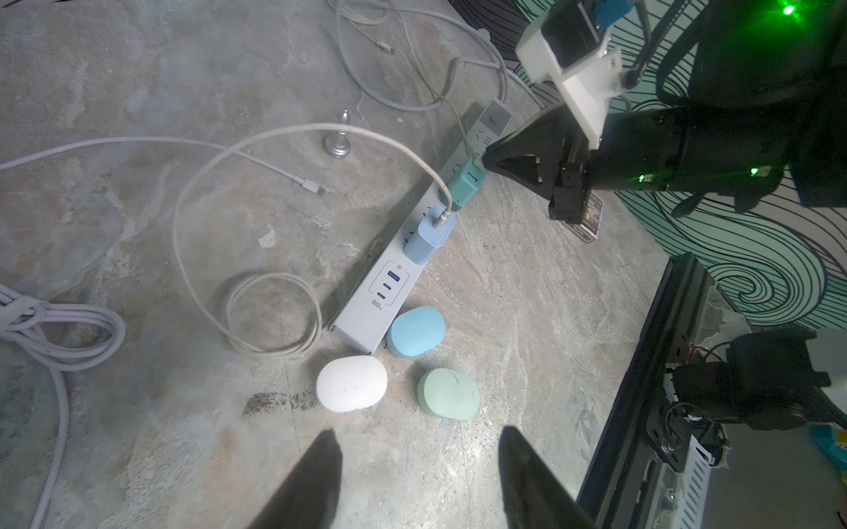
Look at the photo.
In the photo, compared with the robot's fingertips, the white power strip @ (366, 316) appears higher.
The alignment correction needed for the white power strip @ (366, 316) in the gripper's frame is 4.6 centimeters to the left and 6.7 centimeters down.
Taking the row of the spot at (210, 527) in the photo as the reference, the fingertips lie above it.
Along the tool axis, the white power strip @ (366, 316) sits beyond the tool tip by 15.7 centimeters.
